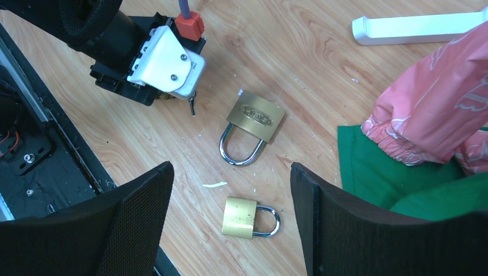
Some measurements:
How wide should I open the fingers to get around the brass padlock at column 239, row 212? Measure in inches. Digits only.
1.9
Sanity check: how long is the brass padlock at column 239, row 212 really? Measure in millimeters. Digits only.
71
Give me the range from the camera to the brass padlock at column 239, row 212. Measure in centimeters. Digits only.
31.1
